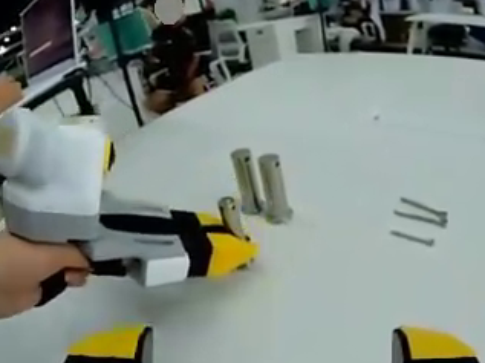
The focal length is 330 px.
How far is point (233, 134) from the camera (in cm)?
53.8
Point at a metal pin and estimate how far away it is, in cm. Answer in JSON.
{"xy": [244, 169], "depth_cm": 30.8}
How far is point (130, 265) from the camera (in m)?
0.19
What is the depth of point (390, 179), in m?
0.34
